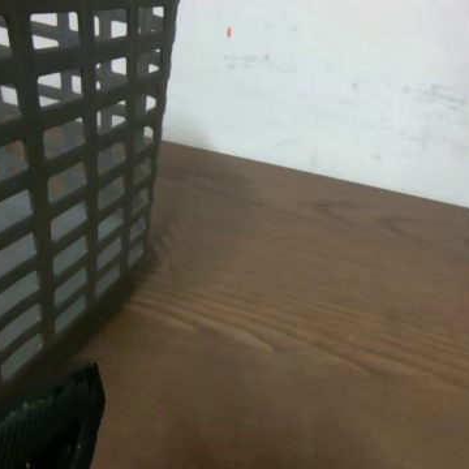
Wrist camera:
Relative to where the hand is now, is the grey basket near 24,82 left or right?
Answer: left
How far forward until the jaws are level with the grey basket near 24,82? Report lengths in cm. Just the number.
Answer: 9.8
